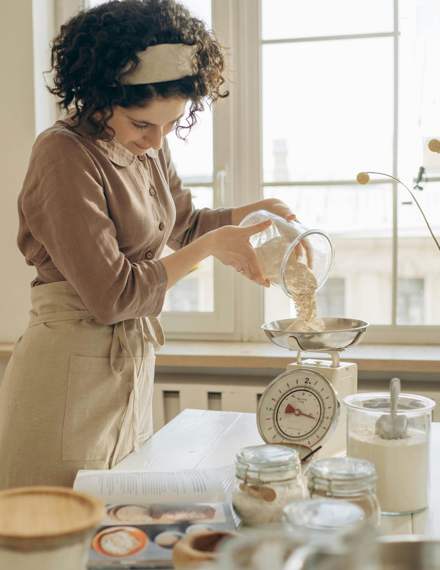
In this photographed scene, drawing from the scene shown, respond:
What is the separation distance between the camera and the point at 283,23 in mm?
2391

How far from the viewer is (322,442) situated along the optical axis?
103cm

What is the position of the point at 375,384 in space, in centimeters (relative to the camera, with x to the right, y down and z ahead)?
(59, 38, 216)

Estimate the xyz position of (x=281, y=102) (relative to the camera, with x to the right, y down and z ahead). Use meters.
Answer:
(0.26, -0.78, 2.43)

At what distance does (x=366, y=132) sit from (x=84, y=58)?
147cm

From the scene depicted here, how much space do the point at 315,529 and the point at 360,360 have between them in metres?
1.47

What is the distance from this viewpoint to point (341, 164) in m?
2.39

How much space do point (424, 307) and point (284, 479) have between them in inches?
68.6

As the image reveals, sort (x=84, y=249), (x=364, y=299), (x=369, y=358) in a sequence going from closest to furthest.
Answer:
(x=84, y=249) → (x=369, y=358) → (x=364, y=299)

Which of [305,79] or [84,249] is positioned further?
[305,79]

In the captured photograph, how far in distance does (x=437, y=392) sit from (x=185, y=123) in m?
1.31

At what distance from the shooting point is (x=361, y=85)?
2.35 m

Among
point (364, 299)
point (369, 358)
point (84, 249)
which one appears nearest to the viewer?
point (84, 249)

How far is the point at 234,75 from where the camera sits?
7.87 feet

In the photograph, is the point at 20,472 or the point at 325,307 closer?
the point at 20,472

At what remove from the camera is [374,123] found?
2345mm

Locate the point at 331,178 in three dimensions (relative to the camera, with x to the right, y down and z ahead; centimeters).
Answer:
(47, -45, 240)

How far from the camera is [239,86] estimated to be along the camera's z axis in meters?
2.44

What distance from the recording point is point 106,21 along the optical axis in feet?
3.89

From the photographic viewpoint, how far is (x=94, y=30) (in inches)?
47.2

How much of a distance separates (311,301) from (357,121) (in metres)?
1.37

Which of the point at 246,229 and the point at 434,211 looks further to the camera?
the point at 434,211

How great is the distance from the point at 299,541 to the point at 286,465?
12.1 inches
